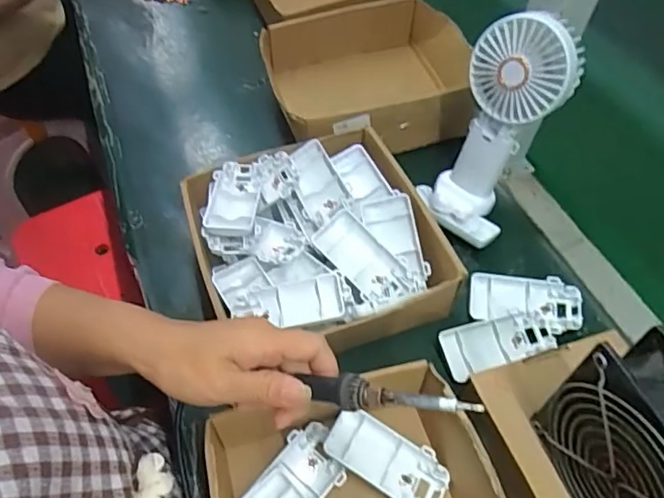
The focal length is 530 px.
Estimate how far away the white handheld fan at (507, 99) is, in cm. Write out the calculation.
Edges: (554, 15), (442, 226)
Physical size ~ 22.0 cm
Apparent size = sqrt((554 - 442)**2 + (226 - 15)**2) = 239 px
Distance from the camera = focal length * physical size / apparent size = 530 * 22.0 / 239 = 48.8 cm
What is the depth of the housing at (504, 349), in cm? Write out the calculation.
Edges: (445, 361), (546, 322)
Physical size ~ 9.6 cm
Apparent size = sqrt((546 - 445)**2 + (361 - 322)**2) = 108 px
Distance from the camera = focal length * physical size / apparent size = 530 * 9.6 / 108 = 47.1 cm
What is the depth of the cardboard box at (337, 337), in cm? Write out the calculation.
Edges: (207, 299), (443, 232)
Physical size ~ 23.3 cm
Apparent size = sqrt((443 - 207)**2 + (299 - 232)**2) = 245 px
Distance from the camera = focal length * physical size / apparent size = 530 * 23.3 / 245 = 50.4 cm
